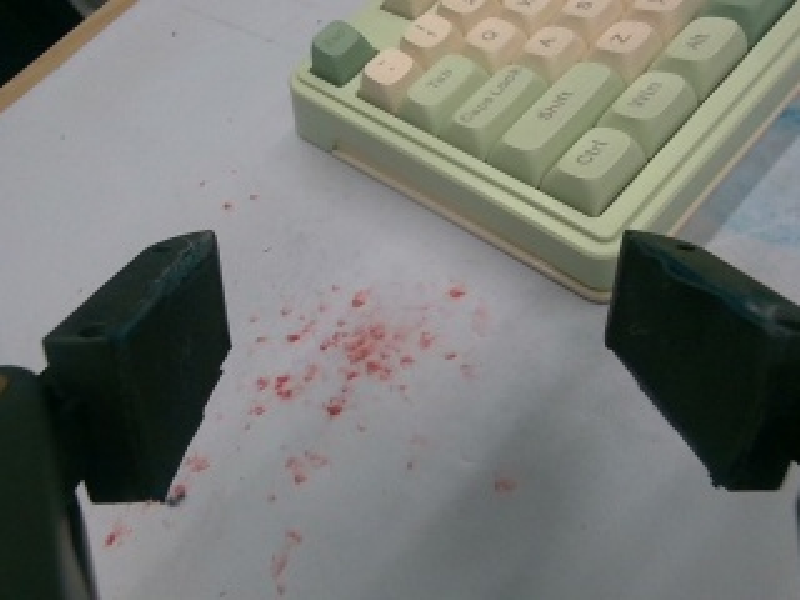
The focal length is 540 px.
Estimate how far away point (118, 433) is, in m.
0.074
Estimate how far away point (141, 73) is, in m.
0.309
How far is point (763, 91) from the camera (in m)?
0.144
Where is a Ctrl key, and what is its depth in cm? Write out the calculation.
Location: (598, 168)
Edges: (565, 203), (625, 136)
Apparent size = √((625 - 565)² + (203 - 136)²) = 90 px
Physical size ≈ 2.2 cm
Distance from the camera = focal length · physical size / apparent size = 540 · 2.2 / 90 = 13.2 cm
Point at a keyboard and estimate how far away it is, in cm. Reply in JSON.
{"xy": [556, 118], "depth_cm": 14.8}
